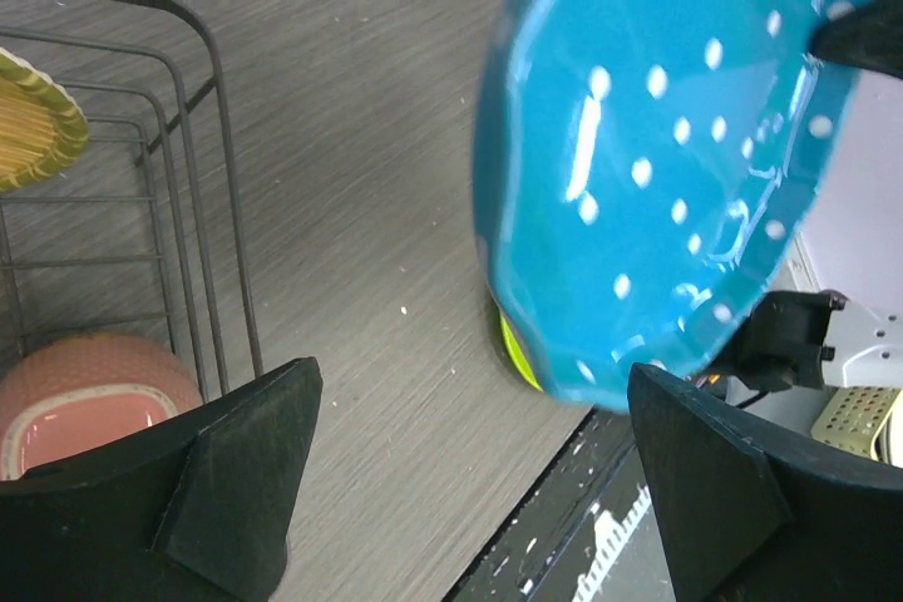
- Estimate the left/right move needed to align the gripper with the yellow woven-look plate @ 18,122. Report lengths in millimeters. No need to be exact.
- 167 millimeters left
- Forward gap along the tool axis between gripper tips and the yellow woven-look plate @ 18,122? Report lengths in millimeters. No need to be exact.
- 96 millimeters
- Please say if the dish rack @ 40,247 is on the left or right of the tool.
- left
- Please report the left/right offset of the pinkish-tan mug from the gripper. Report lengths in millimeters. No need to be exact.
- 124 millimeters left
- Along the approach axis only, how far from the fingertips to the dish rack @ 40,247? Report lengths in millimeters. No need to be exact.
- 113 millimeters
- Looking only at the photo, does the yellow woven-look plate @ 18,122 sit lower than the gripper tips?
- no
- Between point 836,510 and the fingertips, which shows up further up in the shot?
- the fingertips
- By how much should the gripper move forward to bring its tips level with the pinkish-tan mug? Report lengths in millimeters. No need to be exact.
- 13 millimeters
